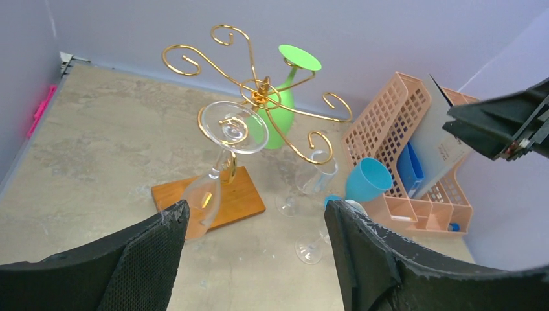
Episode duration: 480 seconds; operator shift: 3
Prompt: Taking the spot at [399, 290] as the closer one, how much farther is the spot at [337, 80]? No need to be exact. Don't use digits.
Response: seven hundred ninety-four millimetres

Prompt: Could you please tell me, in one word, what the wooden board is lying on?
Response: Table

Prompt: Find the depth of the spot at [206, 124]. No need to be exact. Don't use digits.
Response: two hundred sixty-seven millimetres

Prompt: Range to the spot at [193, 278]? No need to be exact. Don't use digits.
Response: four hundred ninety-eight millimetres

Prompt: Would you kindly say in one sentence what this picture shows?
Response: It shows a robot's view of a tabletop with glasses hanging from a curly gold-coloured holder, near a blue cup and a peach-coloured rack.

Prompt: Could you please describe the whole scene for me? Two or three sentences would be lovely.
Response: A gold-coloured stand with curled arms holds stemmed glasses upside down, including a clear one and a green one, above a pale table. A wooden board, more clear glasses, a blue cup and a peach-coloured rack are also on the table. Dark gripper fingers reach in from the bottom edge, and another dark gripper part is visible at the right.

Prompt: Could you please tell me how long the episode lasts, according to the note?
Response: The episode lasts 480 seconds.

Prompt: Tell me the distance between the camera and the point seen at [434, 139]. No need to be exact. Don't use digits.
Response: six hundred sixty-six millimetres

